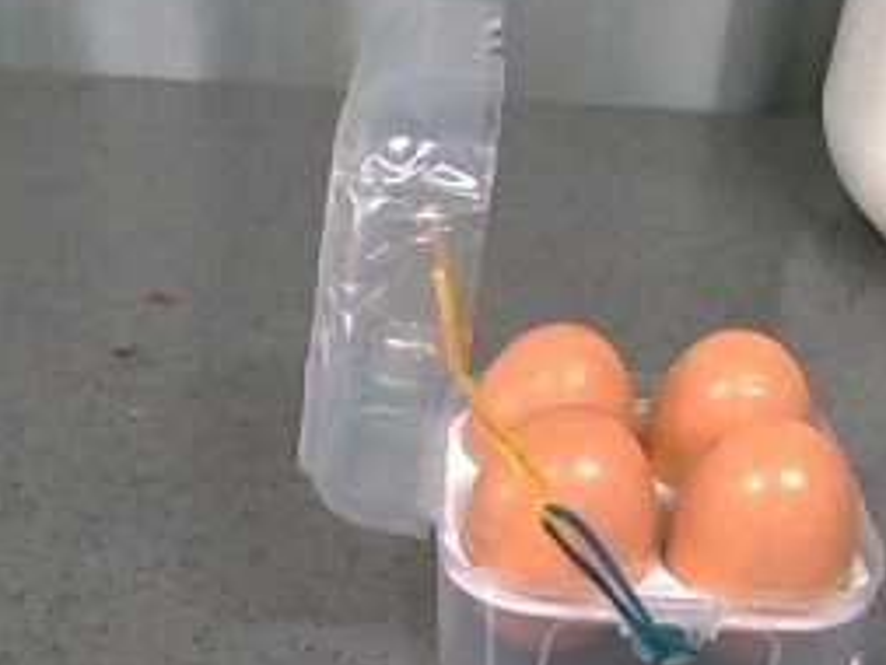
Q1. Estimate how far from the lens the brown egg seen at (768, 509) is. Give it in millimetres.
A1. ~301 millimetres

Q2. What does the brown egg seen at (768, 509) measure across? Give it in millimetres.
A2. ~39 millimetres

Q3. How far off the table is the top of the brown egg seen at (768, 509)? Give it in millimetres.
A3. ~60 millimetres

